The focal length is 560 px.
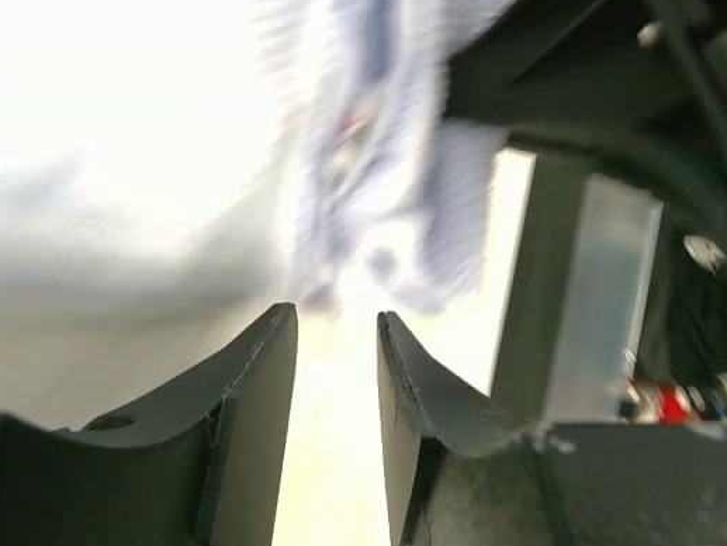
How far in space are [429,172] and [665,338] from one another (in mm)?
989

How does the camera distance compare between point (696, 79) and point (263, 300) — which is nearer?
point (696, 79)

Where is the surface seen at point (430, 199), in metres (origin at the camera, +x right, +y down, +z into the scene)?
(0.024, -0.026, 0.197)

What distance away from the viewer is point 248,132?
15.4 centimetres

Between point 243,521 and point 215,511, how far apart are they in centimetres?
2.0

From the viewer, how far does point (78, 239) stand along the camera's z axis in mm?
119

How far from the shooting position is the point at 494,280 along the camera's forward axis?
32.4 cm

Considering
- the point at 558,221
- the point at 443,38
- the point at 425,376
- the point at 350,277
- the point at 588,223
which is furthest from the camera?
the point at 588,223

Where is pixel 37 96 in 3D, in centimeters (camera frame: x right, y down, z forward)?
(-6.5, -3.5, 10.8)

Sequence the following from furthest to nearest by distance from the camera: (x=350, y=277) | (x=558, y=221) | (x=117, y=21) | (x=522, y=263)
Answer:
(x=558, y=221)
(x=522, y=263)
(x=350, y=277)
(x=117, y=21)

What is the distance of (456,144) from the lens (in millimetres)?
197

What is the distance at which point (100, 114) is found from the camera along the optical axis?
11.9 cm

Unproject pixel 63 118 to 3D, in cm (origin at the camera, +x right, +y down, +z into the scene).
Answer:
(-6.2, -3.2, 11.2)

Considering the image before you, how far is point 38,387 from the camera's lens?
118 mm

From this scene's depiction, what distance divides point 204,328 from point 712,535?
13.7 centimetres

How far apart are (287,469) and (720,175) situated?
15.7 cm

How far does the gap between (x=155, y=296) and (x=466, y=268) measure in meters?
0.111

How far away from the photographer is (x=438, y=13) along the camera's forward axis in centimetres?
17.8

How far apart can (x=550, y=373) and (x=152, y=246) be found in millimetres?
397

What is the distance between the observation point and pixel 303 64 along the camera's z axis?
0.550 feet

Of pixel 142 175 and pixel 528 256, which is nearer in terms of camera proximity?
pixel 142 175

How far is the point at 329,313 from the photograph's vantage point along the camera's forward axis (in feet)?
0.651

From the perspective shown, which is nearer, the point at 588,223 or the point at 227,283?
the point at 227,283
